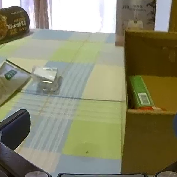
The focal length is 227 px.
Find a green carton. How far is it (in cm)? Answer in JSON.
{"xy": [140, 92], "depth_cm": 43.4}
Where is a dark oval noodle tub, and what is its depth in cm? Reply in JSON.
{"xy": [5, 26], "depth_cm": 78.9}
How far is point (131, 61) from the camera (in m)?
0.596
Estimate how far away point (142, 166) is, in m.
0.308
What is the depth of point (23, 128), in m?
0.110
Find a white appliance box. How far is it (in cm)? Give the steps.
Position in the image: (136, 13)
Edge pixels: (116, 18), (155, 19)
Span in pixels = √((155 - 116)² + (19 - 18)²) = 39 px
Physical span ≈ 13.0 cm
Depth = focal length × physical span / span in pixels = 227 × 13.0 / 39 = 75.7 cm
